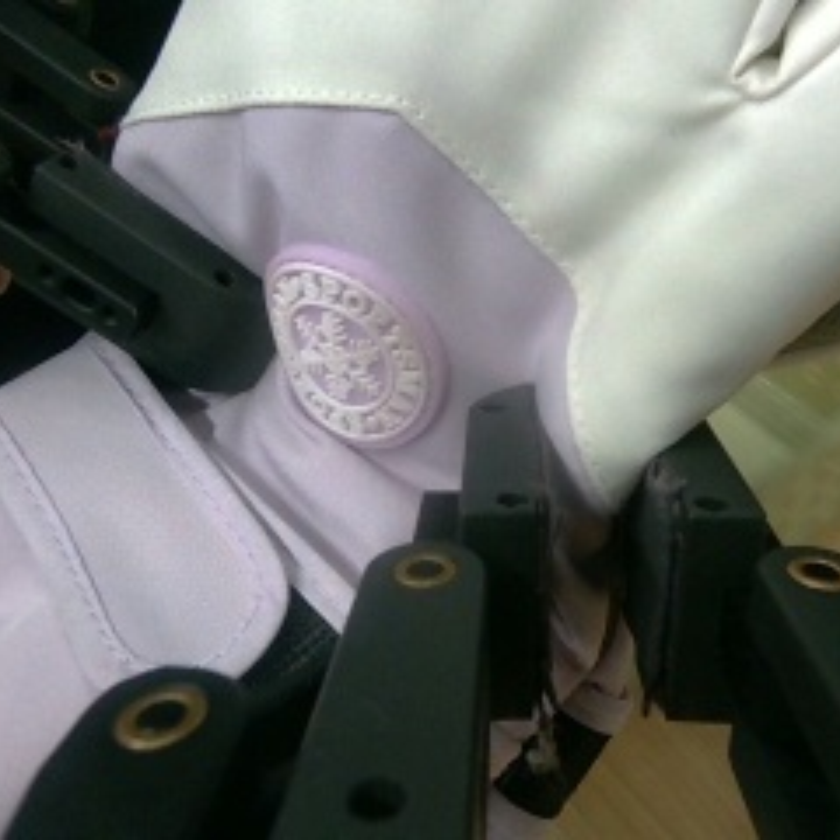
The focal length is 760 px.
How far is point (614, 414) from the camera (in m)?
0.08
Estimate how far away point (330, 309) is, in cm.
9.5
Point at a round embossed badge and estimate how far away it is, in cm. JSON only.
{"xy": [358, 344], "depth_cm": 9.5}
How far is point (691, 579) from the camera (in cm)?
7.4
